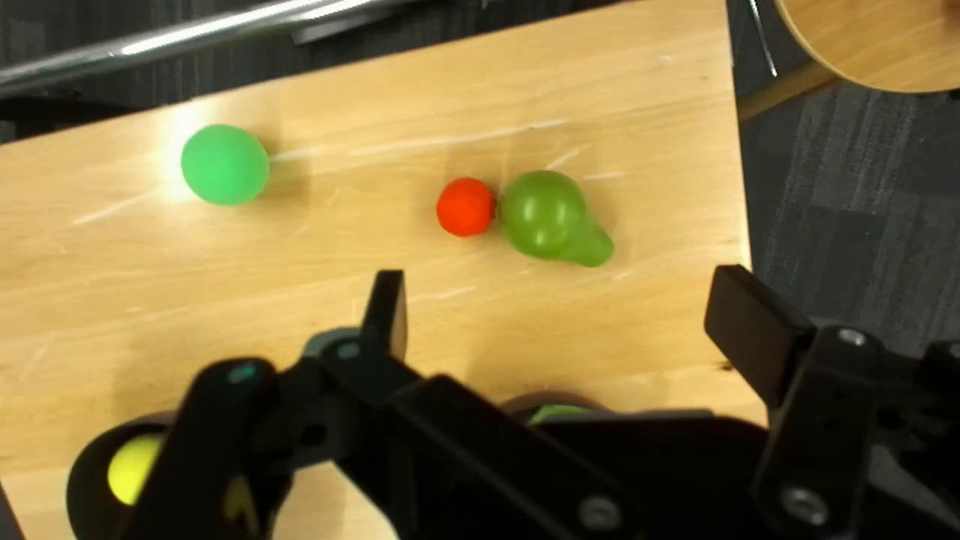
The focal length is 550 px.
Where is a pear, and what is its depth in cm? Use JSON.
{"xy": [547, 218], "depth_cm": 38.7}
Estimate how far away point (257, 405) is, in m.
0.096
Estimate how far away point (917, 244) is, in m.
1.330
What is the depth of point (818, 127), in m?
1.279
